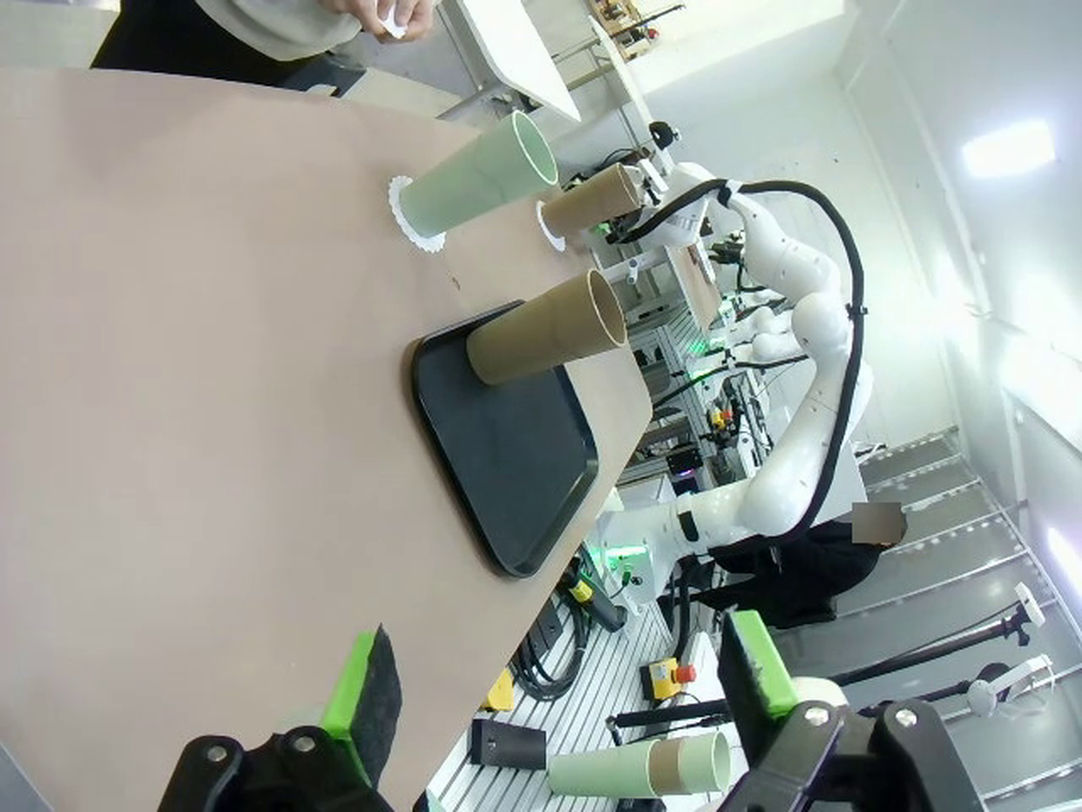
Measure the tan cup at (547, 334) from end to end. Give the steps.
True span ≈ 17.3 cm
Edge pixels: (473, 369), (618, 302)
Apparent span = √((618 − 473)² + (369 − 302)²) = 160 px
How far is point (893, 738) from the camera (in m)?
0.08
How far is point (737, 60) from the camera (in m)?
3.50
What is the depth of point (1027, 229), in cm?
243.9
